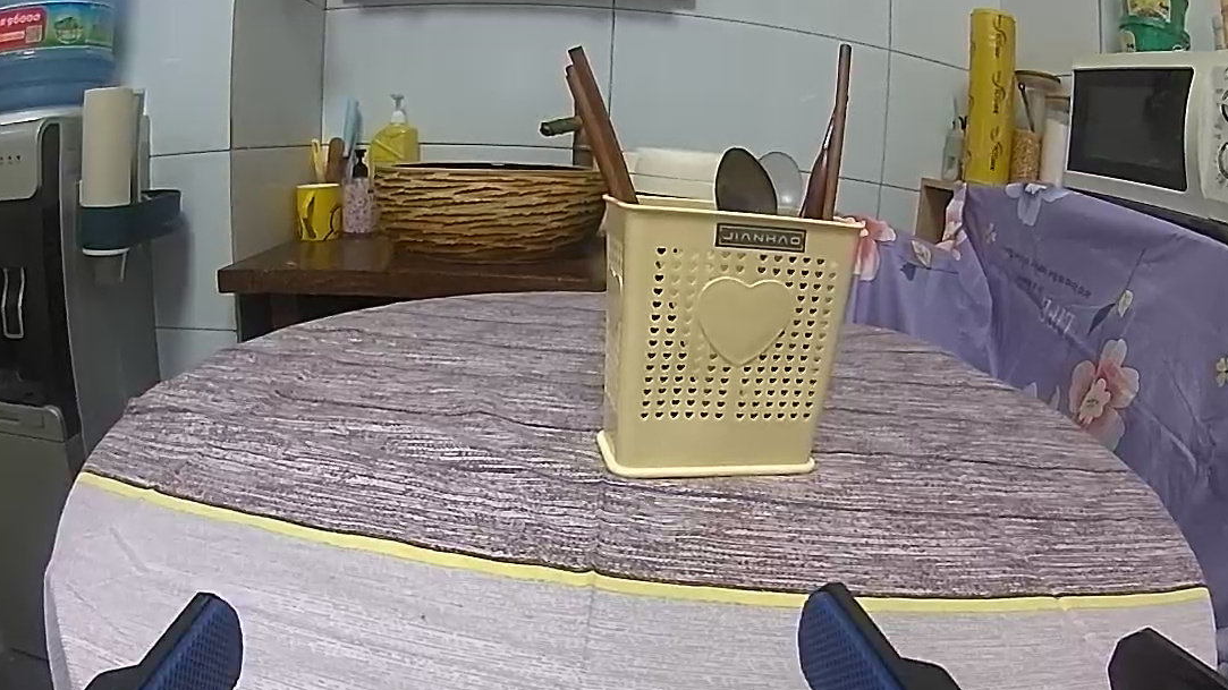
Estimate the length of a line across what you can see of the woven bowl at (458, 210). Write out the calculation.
True span ≈ 13.3 cm
Opposite edges: (488, 257), (490, 165)
Span in pixels = √((490 − 488)² + (257 − 165)²) = 92 px
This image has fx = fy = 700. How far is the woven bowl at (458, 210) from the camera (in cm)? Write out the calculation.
Depth = focal length × true span / span in pixels = 700 × 13.3 / 92 = 101.2 cm
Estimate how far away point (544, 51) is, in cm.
125.5
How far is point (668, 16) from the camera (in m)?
1.211
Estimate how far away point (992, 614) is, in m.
0.260
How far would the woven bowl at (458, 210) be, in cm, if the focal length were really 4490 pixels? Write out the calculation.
Depth = focal length × true span / span in pixels = 4490 × 13.3 / 92 = 649.1 cm
